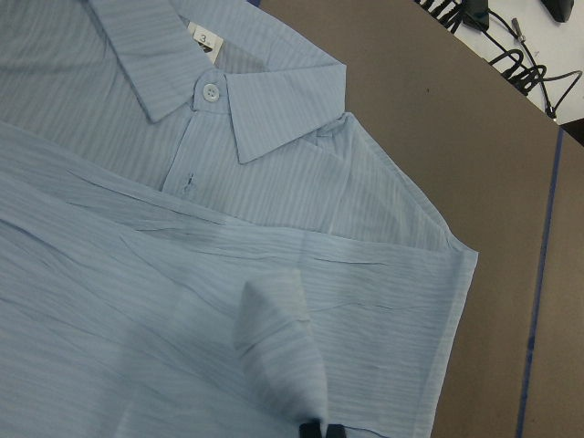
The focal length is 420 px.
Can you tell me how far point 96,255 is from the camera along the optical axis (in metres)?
0.248

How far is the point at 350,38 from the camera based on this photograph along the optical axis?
370mm

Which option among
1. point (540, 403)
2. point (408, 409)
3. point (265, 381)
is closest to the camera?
point (265, 381)

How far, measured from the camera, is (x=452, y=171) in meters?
0.416

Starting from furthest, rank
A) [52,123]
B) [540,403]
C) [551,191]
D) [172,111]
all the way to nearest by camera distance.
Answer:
[551,191] > [540,403] > [172,111] > [52,123]

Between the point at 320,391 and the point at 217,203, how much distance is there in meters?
0.159

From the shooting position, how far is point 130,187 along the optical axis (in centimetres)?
26.3

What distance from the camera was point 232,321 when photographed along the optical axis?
0.931ft

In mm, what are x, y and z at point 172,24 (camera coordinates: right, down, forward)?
(-81, -133, 287)

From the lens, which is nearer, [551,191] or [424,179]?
[424,179]

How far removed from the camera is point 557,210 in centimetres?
50.1

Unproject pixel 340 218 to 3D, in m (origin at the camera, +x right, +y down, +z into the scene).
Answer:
(0.039, -0.002, 0.340)

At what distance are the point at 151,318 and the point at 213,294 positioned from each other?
1.67 inches

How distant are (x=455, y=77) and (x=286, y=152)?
228 millimetres

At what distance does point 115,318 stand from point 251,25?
0.749 feet

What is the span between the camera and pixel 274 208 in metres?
0.312

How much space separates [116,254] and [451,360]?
0.301m

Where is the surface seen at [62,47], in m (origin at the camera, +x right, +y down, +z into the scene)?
(-0.138, -0.104, 0.254)

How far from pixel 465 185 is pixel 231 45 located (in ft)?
0.862

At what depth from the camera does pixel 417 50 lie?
0.412 m

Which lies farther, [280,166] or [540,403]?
[540,403]

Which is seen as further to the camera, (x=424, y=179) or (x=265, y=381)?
(x=424, y=179)

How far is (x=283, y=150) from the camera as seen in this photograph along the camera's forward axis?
322 mm
